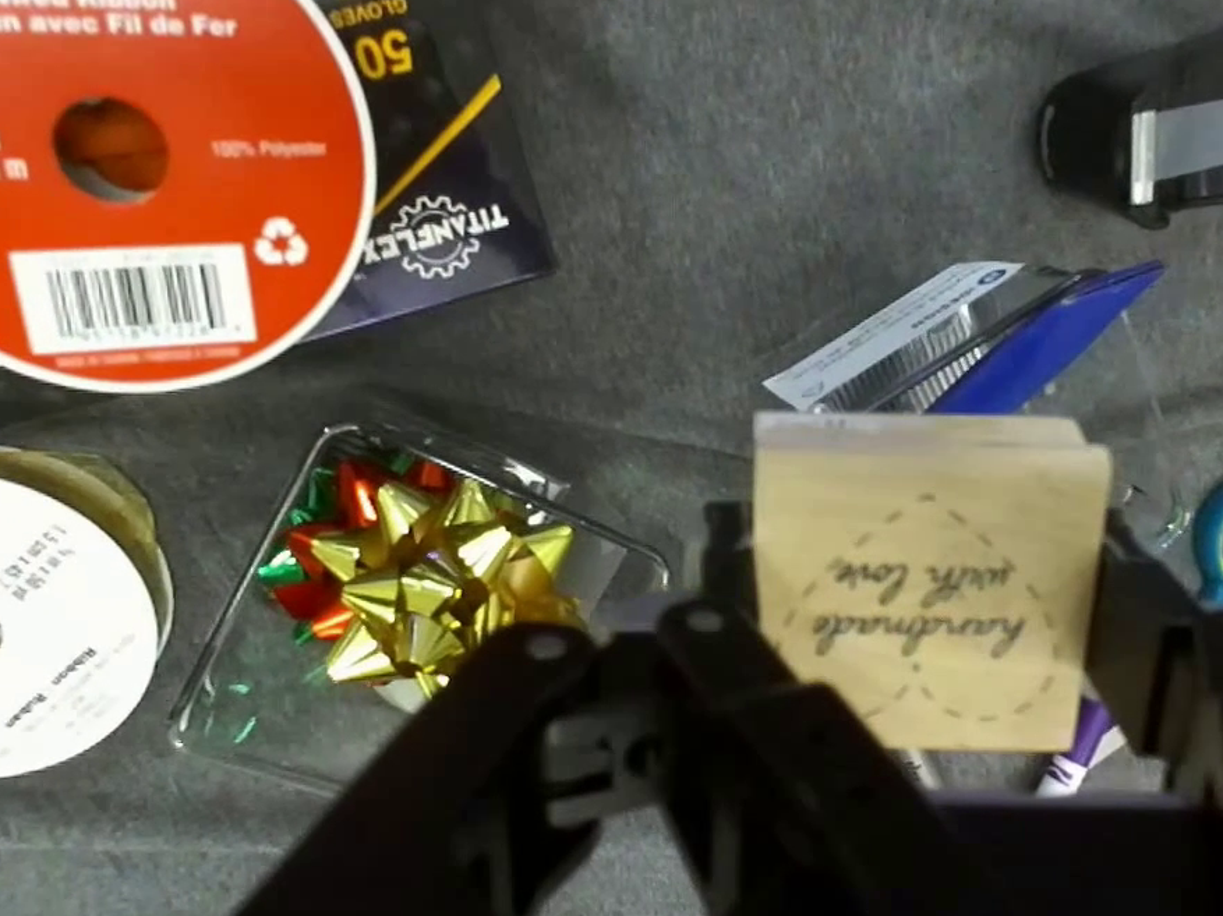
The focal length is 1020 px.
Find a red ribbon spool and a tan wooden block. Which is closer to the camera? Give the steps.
Red ribbon spool: pixel (218, 216), depth ≈ 21.4 cm
Tan wooden block: pixel (932, 509), depth ≈ 15.9 cm
Compare the depths: 15.9 < 21.4
Answer: tan wooden block
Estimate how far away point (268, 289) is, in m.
0.223
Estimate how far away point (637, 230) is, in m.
0.332
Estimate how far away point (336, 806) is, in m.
0.091
